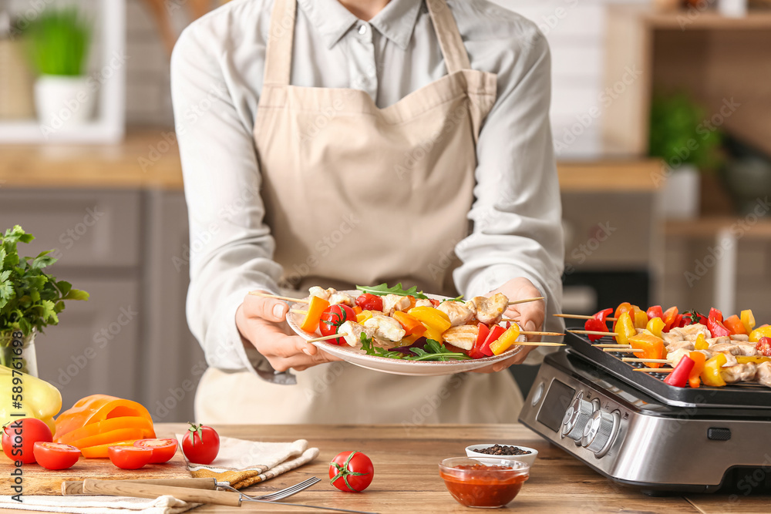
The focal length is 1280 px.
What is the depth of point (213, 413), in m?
1.843
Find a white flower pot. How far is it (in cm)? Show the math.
Pixel: (63, 102)
Edge pixels: (35, 103), (95, 99)
Size in the image = √((95 - 35)² + (103 - 99)²) = 60 px
True size ≈ 13.7 cm
Depth = focal length × true size / size in the image = 1280 × 13.7 / 60 = 292.3 cm
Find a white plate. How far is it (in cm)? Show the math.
Pixel: (388, 362)
Edge pixels: (289, 325), (513, 355)
Size in the image = √((513 - 289)² + (355 - 325)²) = 226 px
True size ≈ 24.8 cm
Depth = focal length × true size / size in the image = 1280 × 24.8 / 226 = 140.5 cm
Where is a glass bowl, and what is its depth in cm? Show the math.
Pixel: (483, 480)
Edge pixels: (442, 478), (529, 477)
Size in the image = √((529 - 442)² + (478 - 477)²) = 87 px
True size ≈ 8.8 cm
Depth = focal length × true size / size in the image = 1280 × 8.8 / 87 = 129.5 cm
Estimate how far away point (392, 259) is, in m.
1.789
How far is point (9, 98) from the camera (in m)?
2.893
